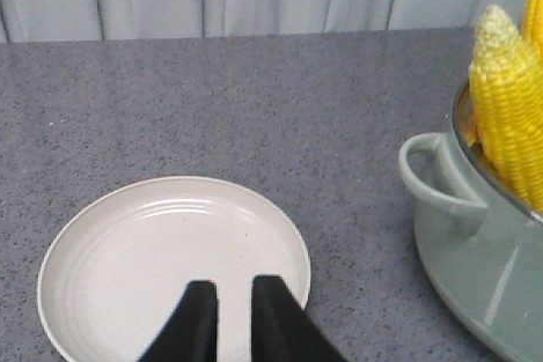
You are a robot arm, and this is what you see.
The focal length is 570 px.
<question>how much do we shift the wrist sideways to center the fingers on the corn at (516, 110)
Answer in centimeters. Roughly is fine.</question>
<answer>right 16 cm</answer>
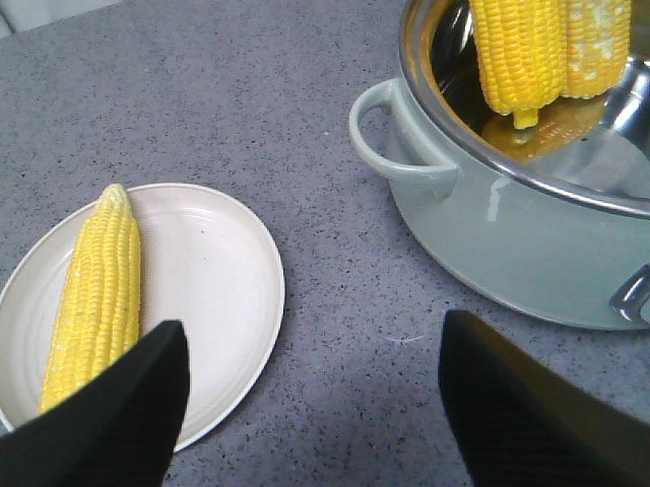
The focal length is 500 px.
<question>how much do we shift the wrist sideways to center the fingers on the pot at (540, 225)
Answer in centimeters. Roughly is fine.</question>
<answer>right 11 cm</answer>
